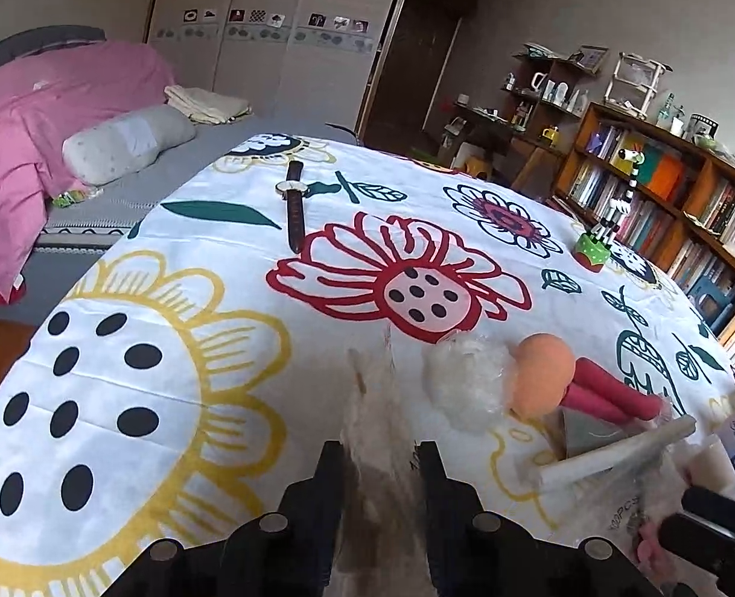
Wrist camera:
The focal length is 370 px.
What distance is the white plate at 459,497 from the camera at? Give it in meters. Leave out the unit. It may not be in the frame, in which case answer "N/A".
N/A
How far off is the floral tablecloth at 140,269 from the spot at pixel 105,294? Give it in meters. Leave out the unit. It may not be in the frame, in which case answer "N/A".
0.031
